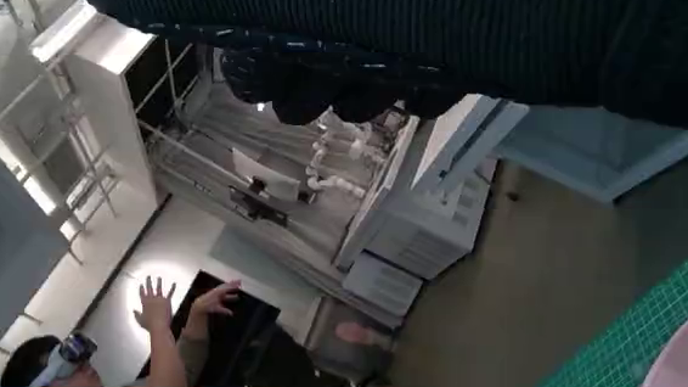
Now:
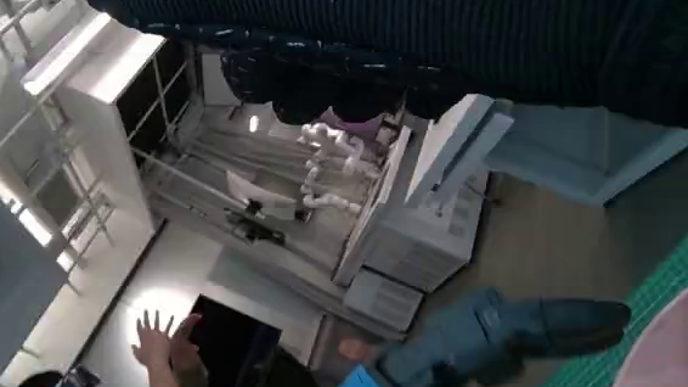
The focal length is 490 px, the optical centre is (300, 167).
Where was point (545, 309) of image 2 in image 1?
moved
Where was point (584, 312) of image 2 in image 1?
moved
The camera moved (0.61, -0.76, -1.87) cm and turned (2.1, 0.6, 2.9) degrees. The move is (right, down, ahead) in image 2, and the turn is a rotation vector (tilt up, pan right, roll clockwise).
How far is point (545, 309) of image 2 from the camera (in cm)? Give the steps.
Same point in image 1: it moved, so can't triangulate
Depth by eye: about 20.5 cm
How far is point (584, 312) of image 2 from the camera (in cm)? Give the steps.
Same point in image 1: it moved, so can't triangulate
Depth by eye: about 20.2 cm
